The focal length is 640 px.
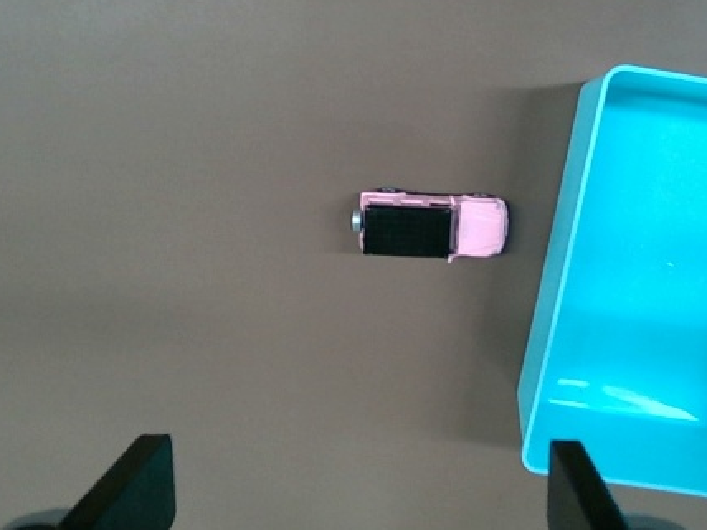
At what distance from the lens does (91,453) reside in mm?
630

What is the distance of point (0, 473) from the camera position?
645 millimetres

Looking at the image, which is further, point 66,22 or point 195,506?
point 195,506

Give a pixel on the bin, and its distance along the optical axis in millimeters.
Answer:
[552, 299], 464 millimeters

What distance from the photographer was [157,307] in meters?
0.58

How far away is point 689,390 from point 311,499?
36.1 centimetres

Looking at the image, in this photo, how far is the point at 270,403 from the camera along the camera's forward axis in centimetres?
59.9

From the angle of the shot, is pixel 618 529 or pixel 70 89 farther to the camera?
pixel 70 89

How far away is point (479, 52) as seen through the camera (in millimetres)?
496

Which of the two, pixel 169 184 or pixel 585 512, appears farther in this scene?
pixel 169 184

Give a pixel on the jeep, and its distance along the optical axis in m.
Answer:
(428, 227), 0.510 m

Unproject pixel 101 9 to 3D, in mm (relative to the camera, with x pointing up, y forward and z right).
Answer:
(207, 517, -202)

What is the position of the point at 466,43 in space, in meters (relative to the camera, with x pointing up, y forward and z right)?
(0.177, 0.495, 0.091)

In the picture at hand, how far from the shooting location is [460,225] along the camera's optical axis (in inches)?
20.12

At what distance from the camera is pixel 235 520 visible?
2.086 feet

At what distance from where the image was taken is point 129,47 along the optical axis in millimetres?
523

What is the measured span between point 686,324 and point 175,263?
44.8 cm

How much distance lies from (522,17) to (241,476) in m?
0.48

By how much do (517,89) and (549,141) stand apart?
0.163 feet
